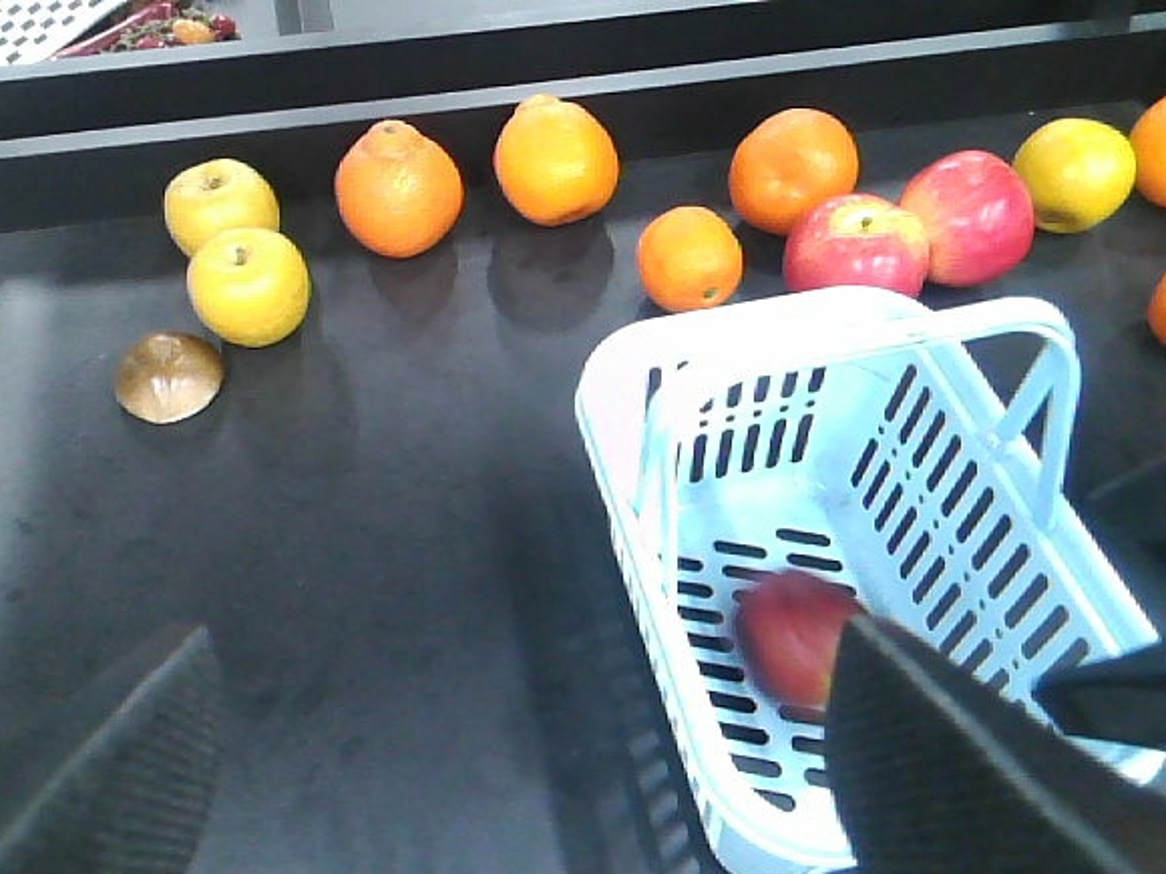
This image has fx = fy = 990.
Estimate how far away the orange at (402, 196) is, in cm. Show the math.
Physical size ≈ 9.0 cm
Endpoints: (352, 146), (441, 235)
Apparent size = √((441 - 352)² + (235 - 146)²) = 126 px
Depth = focal length · physical size / apparent size = 990 · 9.0 / 126 = 70.7 cm
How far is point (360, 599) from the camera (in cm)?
58.7
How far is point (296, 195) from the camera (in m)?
0.81
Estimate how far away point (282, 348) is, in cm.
71.1
